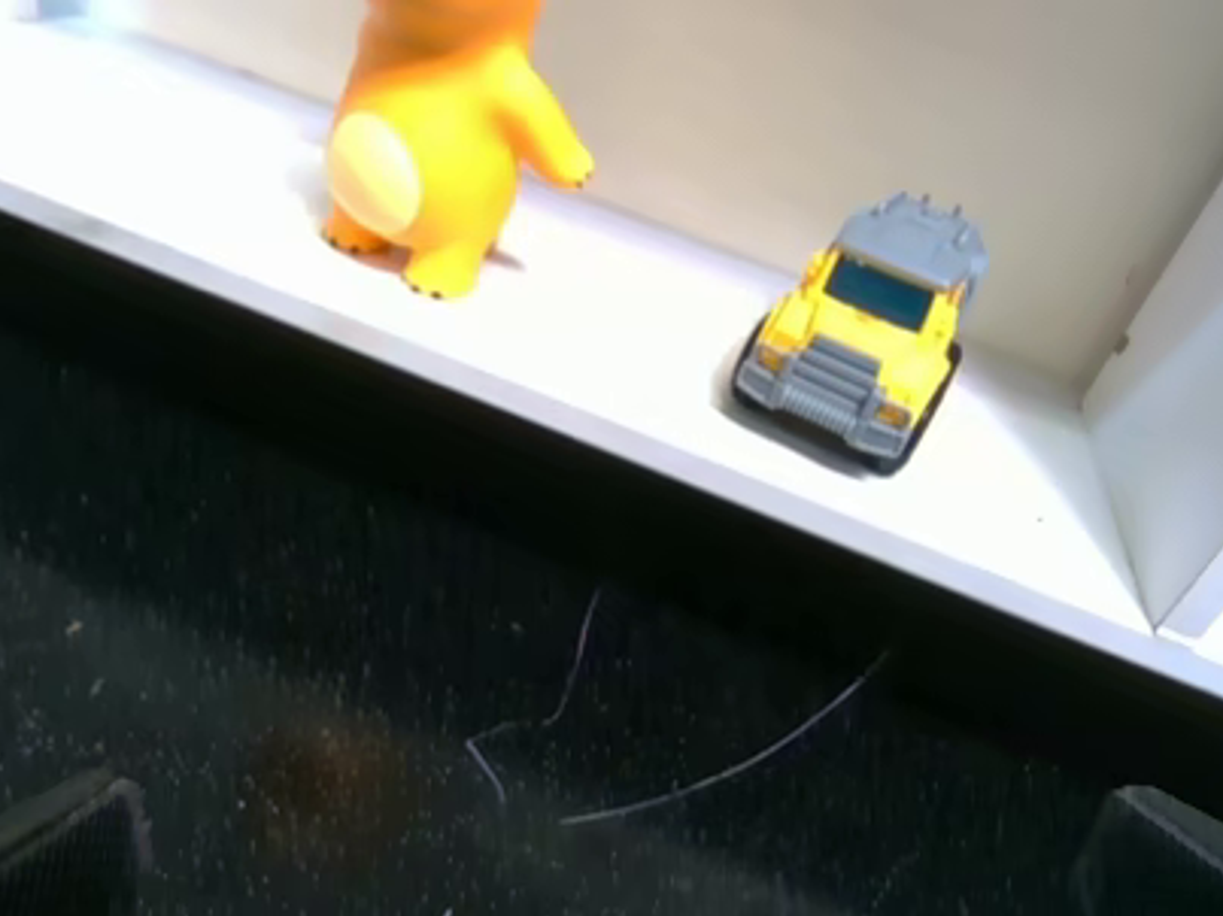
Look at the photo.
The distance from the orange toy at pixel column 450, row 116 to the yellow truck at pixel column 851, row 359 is 5.7 inches.
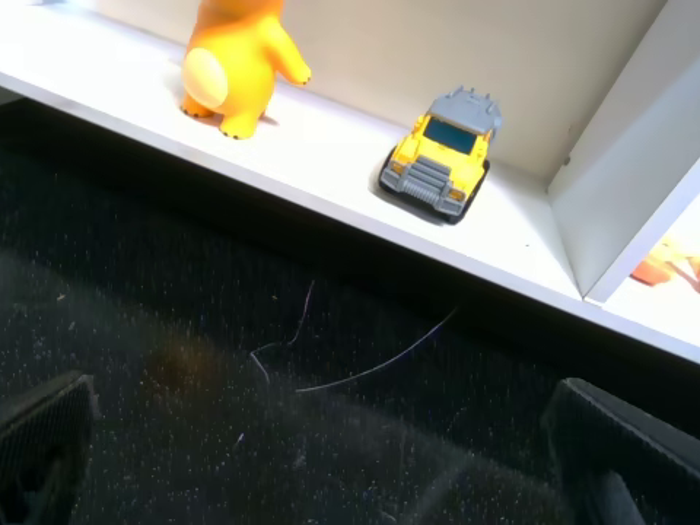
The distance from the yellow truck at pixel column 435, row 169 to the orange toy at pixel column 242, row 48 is 5.7 inches.
